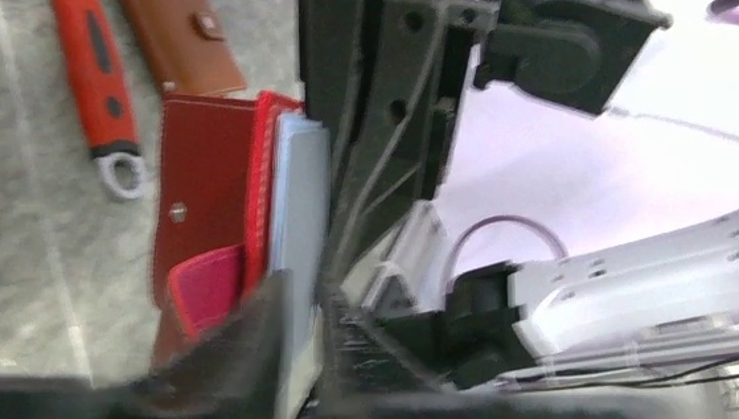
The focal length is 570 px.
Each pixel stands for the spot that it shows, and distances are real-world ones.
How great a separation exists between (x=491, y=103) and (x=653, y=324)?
350 mm

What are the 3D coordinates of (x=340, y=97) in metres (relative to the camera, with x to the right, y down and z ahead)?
(-0.012, -0.044, 0.222)

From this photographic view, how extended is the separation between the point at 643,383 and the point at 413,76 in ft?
2.334

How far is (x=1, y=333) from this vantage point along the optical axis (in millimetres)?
245

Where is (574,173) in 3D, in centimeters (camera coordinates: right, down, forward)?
(24.9, -4.4, 72.0)

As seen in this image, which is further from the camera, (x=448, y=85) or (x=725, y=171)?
(x=725, y=171)

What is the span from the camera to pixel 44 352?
261 mm

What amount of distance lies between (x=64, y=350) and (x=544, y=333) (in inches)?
13.34

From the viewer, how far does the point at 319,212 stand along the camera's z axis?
0.203 metres

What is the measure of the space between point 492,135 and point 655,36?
17.32 inches

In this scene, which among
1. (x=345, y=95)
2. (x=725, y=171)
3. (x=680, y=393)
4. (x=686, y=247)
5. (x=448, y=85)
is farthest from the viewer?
(x=680, y=393)

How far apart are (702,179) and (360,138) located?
0.597 metres

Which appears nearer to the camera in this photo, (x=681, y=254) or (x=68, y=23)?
(x=68, y=23)

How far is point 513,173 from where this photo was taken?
0.742 meters

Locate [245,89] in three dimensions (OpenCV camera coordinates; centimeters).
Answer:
(-10.6, -10.2, 47.8)

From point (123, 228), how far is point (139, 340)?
0.066 metres

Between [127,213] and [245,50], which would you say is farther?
[245,50]

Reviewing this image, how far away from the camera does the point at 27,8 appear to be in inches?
12.05

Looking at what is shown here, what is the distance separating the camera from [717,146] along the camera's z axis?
0.658 m

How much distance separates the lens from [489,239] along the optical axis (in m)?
0.798

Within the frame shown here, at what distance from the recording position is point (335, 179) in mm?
223

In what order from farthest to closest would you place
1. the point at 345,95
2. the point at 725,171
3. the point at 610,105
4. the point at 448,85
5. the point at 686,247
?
the point at 725,171, the point at 686,247, the point at 610,105, the point at 448,85, the point at 345,95

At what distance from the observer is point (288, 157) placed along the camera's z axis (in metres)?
0.155
